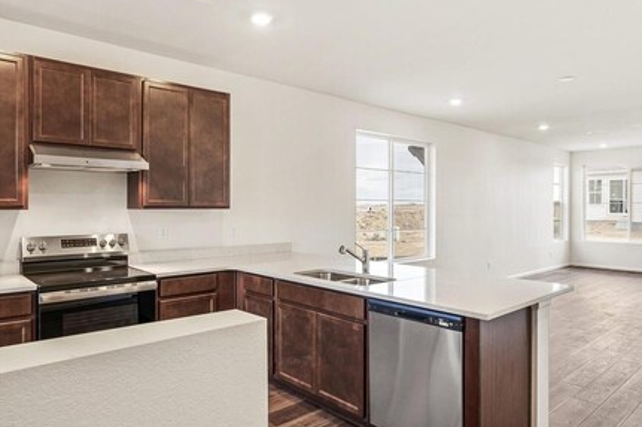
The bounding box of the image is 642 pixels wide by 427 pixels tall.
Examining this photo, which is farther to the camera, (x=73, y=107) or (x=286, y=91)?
(x=286, y=91)

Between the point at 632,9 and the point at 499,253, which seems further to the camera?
the point at 499,253

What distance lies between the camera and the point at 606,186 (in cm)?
1014

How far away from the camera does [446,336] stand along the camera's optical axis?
2.43m

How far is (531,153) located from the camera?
900 centimetres

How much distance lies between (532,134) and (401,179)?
3.25 meters

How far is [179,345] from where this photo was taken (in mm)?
1176

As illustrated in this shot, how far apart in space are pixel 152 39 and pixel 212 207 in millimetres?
1463

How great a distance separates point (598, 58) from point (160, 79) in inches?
147

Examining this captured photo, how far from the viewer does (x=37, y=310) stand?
276 cm

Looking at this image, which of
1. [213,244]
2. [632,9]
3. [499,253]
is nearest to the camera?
[632,9]

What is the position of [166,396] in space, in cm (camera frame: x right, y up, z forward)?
(-39, -46, 116)

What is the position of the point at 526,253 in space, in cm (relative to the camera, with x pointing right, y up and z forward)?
(391, -76, 888)

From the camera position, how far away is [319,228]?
17.0ft

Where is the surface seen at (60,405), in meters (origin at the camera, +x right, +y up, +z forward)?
(-0.57, -0.42, 0.99)

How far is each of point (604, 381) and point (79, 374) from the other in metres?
4.07

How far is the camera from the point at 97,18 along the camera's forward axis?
122 inches

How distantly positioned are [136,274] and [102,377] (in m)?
2.35

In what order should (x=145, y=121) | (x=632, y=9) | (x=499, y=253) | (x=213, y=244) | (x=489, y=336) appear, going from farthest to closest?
(x=499, y=253) → (x=213, y=244) → (x=145, y=121) → (x=632, y=9) → (x=489, y=336)

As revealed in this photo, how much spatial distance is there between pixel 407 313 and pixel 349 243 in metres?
2.92

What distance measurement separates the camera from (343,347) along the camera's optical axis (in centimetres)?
302

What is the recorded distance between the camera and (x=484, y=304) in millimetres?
2385

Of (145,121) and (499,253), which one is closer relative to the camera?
(145,121)
